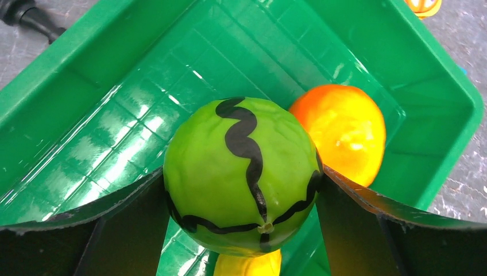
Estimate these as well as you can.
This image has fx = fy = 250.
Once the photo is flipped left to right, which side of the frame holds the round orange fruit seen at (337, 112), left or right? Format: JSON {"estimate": "left"}
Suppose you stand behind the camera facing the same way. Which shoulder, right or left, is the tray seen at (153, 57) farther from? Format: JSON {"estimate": "right"}
